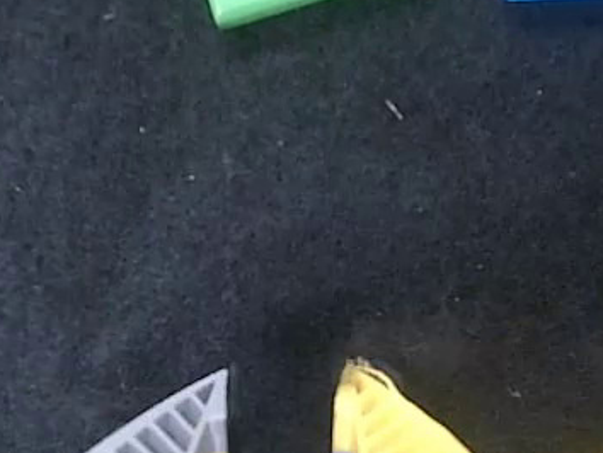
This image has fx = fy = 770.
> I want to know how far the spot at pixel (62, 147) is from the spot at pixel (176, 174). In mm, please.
22 mm
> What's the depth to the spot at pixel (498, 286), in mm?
143 mm
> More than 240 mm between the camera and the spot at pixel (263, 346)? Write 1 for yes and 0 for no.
0
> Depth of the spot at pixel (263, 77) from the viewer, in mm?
142 mm
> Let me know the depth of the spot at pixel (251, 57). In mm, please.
142 mm
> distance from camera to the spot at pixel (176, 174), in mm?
143 mm
